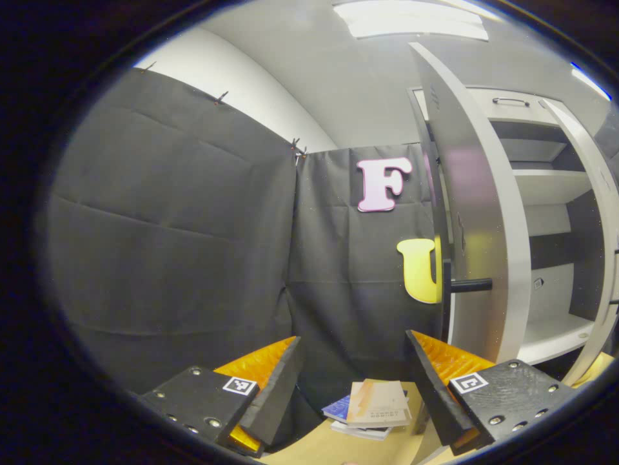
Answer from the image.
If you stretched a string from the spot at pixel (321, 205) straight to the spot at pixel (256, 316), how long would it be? About 26.7 in, straight-line.
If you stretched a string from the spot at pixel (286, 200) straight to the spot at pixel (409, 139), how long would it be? About 104.6 in, straight-line.
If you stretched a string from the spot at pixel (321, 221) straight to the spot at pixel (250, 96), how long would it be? About 57.4 in, straight-line.
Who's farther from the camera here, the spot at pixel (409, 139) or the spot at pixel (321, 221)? It would be the spot at pixel (409, 139).
